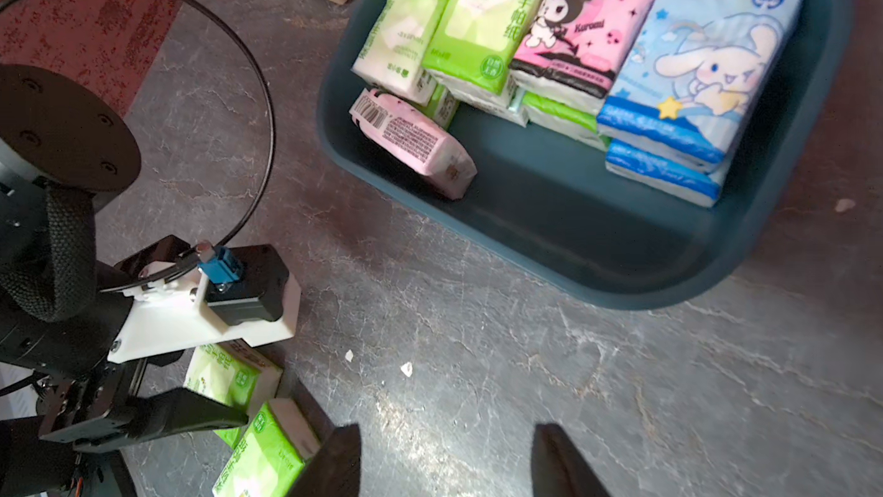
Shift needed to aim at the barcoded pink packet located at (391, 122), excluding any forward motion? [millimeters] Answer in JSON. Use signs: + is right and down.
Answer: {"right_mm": -31, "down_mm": -21}
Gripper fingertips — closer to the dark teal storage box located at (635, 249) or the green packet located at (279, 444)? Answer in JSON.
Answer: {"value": "dark teal storage box"}
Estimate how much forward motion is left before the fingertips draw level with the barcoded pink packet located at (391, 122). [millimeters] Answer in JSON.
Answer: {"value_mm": 183}
